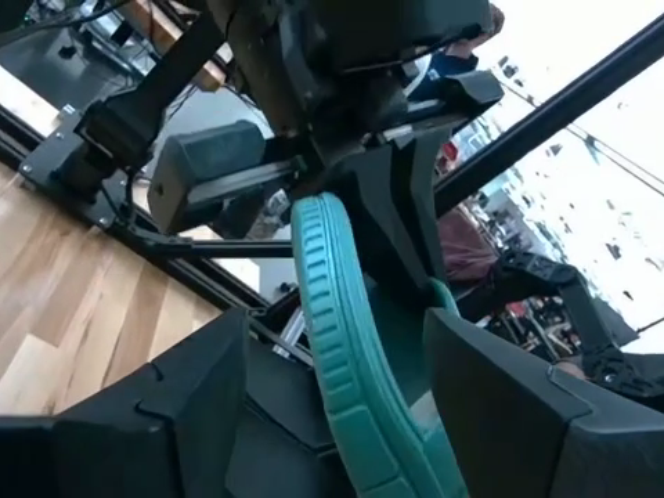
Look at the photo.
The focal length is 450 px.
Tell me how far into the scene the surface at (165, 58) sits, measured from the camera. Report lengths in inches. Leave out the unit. 20.7
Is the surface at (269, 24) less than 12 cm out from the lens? No.
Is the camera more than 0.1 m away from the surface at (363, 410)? Yes.
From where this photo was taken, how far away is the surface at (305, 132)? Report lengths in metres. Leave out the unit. 0.191
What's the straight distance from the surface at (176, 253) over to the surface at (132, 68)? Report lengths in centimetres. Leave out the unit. 212.7
